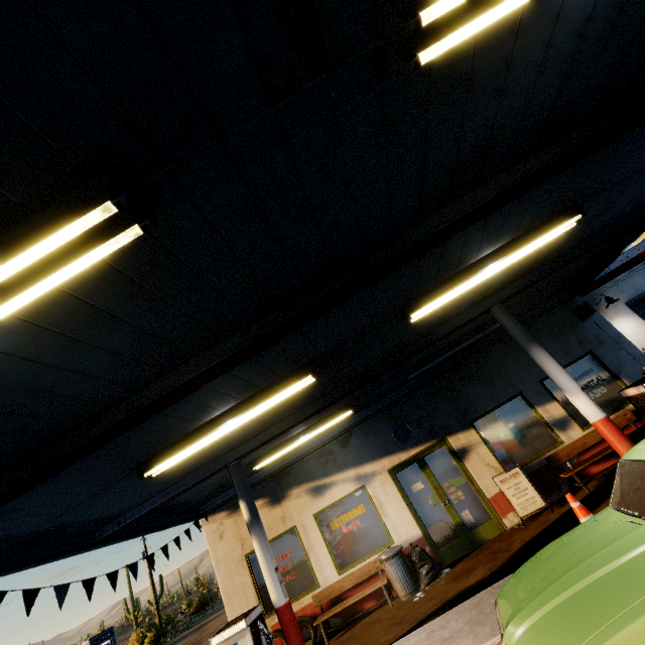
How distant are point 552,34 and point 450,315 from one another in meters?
4.64

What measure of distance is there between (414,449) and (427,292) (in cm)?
620

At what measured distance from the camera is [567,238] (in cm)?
593

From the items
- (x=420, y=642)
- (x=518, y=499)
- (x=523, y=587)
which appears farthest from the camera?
(x=518, y=499)

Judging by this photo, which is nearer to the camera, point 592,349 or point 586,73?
point 586,73

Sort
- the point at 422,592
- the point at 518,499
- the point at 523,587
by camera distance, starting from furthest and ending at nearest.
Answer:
1. the point at 518,499
2. the point at 422,592
3. the point at 523,587

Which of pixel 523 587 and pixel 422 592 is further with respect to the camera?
pixel 422 592

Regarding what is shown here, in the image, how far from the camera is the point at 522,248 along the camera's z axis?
4.75 m

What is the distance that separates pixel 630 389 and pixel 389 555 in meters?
6.28

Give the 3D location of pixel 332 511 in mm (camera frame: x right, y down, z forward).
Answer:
(274, 5415, 9242)

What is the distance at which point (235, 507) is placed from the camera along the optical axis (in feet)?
32.3

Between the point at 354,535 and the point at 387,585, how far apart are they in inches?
51.5

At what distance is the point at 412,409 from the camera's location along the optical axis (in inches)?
383

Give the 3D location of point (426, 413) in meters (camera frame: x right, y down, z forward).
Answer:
(3.10, 2.71, 9.59)

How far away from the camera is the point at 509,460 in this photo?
8.71m

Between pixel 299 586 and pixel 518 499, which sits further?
pixel 299 586

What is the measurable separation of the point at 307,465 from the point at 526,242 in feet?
27.1

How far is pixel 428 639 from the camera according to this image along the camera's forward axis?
5.04 m

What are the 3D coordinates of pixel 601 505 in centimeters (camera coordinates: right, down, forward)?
(567, 372, 657)

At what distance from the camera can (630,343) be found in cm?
904

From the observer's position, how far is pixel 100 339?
8.13ft

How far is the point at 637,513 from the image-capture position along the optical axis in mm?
3238

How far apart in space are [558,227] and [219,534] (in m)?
11.3
